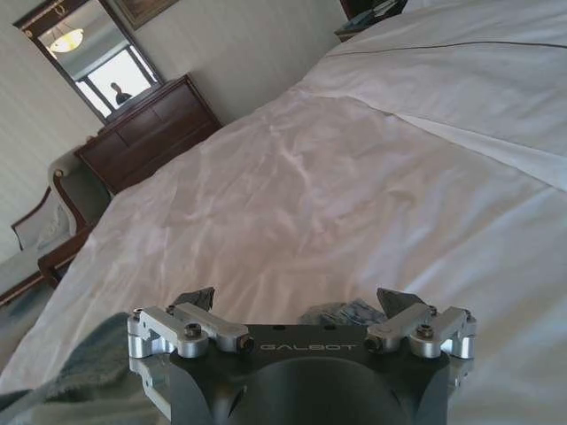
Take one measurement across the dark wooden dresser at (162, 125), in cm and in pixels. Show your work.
Actual size ≈ 109.9 cm
Edge pixels: (94, 172), (202, 99)
Size in pixels = √((202 - 94)² + (172 - 99)²) = 130 px
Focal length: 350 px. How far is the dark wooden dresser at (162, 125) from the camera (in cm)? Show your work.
Depth = focal length · actual size / size in pixels = 350 · 109.9 / 130 = 295.9 cm
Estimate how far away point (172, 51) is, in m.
3.07
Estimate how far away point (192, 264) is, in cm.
69.4
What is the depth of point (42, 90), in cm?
298.5
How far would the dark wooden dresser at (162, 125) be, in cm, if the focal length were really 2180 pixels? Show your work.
Depth = focal length · actual size / size in pixels = 2180 · 109.9 / 130 = 1842.9 cm
